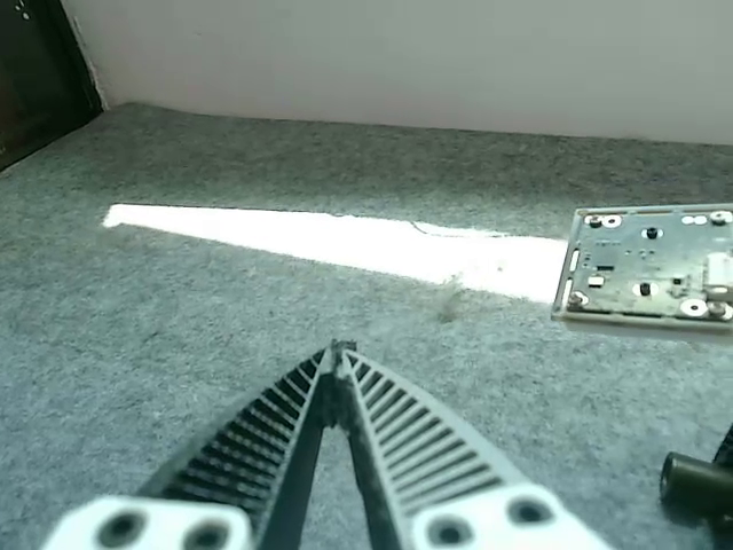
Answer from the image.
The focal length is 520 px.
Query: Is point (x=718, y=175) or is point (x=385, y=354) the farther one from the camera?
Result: point (x=718, y=175)
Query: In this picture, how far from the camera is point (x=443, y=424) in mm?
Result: 97 millimetres
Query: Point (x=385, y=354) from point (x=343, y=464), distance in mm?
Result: 62 millimetres
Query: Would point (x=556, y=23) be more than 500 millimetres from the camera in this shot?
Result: no
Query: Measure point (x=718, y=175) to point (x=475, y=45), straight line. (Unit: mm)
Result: 199 millimetres
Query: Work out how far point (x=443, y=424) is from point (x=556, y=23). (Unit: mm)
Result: 373 millimetres
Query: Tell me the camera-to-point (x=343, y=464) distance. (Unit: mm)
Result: 219 millimetres
